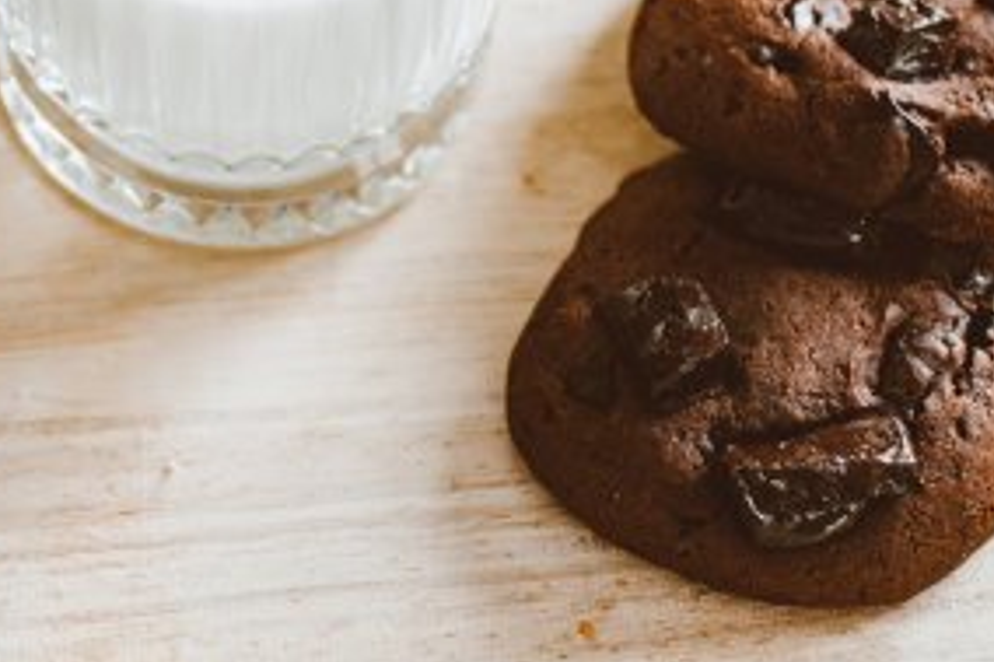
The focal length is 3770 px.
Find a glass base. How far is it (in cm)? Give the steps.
Location: (225, 201)
Endpoints: (33, 159), (414, 190)
Size in pixels = √((414 − 33)² + (190 − 159)²) = 382 px
Physical size ≈ 5.9 cm
Depth = focal length × physical size / size in pixels = 3770 × 5.9 / 382 = 58.2 cm
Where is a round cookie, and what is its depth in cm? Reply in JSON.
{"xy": [782, 390], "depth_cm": 54.1}
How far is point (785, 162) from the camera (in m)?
0.55
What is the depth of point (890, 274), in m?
0.55
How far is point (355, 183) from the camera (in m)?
0.58
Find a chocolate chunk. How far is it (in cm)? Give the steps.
Location: (817, 478)
Endpoints: (736, 506), (911, 450)
Size in pixels = √((911 − 736)² + (506 − 450)²) = 184 px
Physical size ≈ 2.6 cm
Depth = focal length × physical size / size in pixels = 3770 × 2.6 / 184 = 53.3 cm
